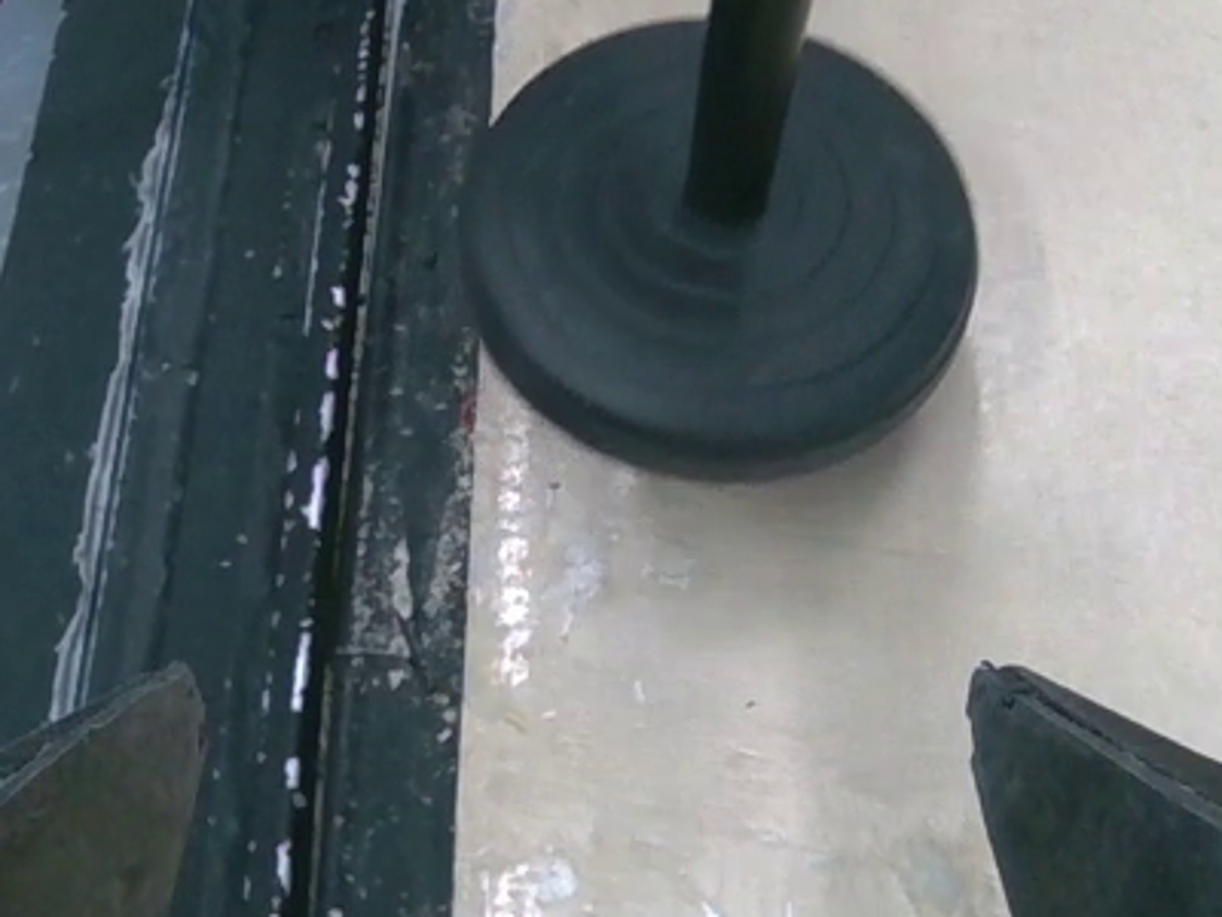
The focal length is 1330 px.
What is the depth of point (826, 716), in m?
0.289
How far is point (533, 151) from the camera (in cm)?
28.4
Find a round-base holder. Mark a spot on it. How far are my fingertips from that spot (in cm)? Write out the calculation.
Where the fingertips would meet: pixel (583, 707), depth ≈ 14.6 cm
Round-base holder: pixel (728, 349), depth ≈ 25.7 cm
Ahead = object depth − fingertip depth = 25.7 − 14.6 = 11.1 cm
Right of the fingertips ≈ 2.6 cm
Down from the fingertips ≈ -4.2 cm
Total distance = √(ahead² + right² + down²) = √(11.1² + 2.6² + (-4.2)²) = 12.1 cm
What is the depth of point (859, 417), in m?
0.251
